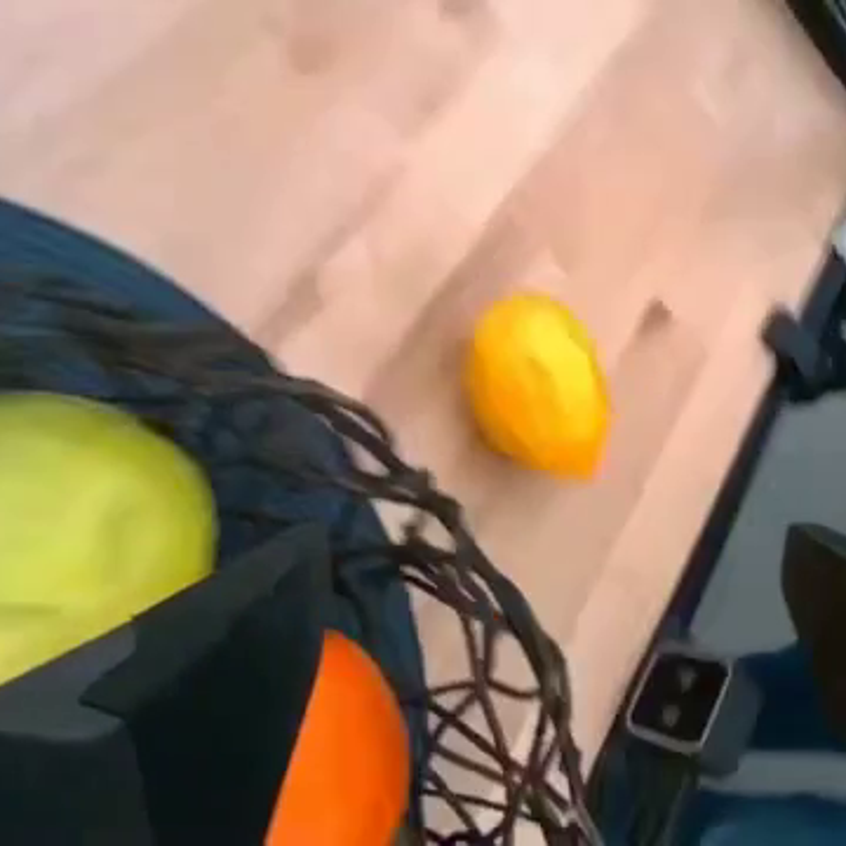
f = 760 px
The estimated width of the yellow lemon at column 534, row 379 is five centimetres.
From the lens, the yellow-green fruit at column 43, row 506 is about fifteen centimetres away.
